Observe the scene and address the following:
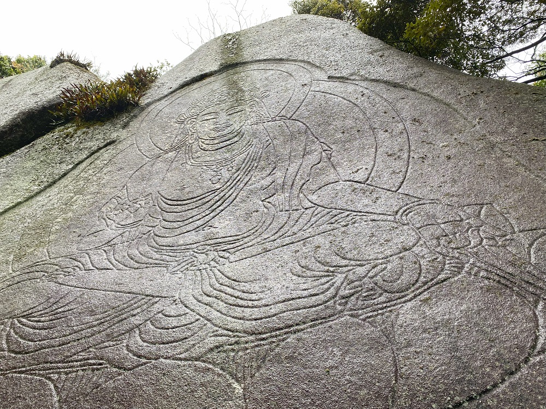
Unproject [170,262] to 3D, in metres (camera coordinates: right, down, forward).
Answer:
(-0.80, 0.45, 2.84)

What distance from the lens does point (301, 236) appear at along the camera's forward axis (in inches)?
107

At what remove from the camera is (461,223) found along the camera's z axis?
245cm

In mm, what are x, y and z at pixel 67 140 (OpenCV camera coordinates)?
(-2741, -858, 4855)

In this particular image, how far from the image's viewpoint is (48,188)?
4.11 meters

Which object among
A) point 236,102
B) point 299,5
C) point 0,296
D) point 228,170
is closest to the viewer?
point 0,296

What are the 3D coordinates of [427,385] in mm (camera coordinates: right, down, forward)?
(719, 843, 1692)

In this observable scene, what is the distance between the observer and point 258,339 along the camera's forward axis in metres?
2.08

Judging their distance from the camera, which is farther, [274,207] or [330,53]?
[330,53]

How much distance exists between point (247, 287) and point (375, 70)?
3.00 meters

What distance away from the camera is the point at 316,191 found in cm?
309

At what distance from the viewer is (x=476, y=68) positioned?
4.96 m

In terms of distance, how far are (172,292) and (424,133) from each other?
8.27 ft

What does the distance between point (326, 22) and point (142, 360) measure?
5234 millimetres

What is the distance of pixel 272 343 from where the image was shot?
2035mm

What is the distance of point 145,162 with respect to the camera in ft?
13.4

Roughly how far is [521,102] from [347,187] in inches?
70.2

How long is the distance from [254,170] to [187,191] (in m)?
0.69

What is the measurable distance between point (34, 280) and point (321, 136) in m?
2.81

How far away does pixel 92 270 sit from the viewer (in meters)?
2.91

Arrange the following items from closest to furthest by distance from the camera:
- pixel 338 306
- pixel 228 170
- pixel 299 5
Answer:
1. pixel 338 306
2. pixel 228 170
3. pixel 299 5

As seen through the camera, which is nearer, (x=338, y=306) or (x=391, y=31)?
(x=338, y=306)

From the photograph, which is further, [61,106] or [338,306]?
[61,106]
